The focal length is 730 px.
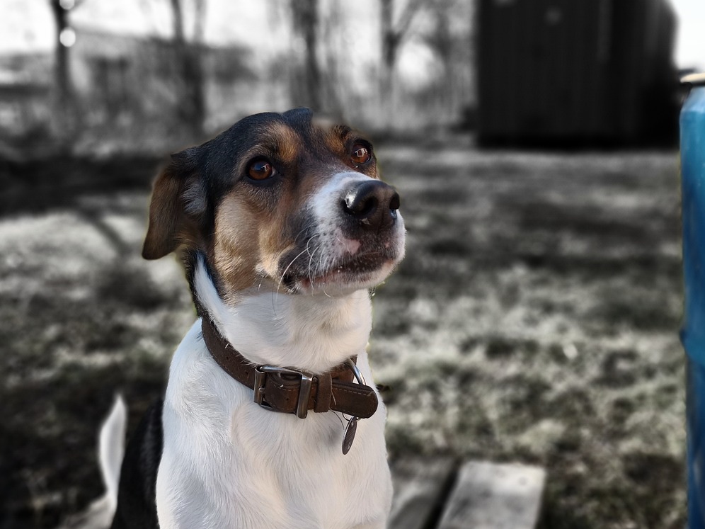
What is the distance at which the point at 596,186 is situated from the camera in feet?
31.4

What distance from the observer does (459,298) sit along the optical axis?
5060 mm

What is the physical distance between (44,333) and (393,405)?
227 centimetres

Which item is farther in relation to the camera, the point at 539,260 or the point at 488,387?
the point at 539,260

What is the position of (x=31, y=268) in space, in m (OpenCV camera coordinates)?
(-2.55, 0.03, 5.71)

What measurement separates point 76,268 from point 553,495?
4238mm

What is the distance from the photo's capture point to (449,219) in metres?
7.49

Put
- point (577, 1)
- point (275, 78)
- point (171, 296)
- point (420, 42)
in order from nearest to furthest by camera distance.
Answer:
point (171, 296)
point (577, 1)
point (275, 78)
point (420, 42)

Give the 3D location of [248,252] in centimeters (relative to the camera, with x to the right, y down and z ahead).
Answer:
(-22, -3, 153)

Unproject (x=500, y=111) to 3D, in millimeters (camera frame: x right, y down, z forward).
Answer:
(3095, -3197, 15640)

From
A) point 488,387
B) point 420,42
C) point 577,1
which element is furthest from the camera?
point 420,42

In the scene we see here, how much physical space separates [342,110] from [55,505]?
1560 centimetres

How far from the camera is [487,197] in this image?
8764 millimetres

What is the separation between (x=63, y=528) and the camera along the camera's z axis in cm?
232

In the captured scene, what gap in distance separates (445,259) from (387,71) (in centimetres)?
1721

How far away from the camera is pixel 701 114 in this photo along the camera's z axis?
1.54 meters

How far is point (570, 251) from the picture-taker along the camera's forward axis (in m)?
6.17

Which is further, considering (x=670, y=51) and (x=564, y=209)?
(x=670, y=51)

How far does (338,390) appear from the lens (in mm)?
1453

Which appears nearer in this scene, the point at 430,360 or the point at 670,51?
the point at 430,360

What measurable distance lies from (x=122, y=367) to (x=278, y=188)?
8.80 feet

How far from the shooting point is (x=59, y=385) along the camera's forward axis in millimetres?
3743

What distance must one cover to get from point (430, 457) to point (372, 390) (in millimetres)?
1414
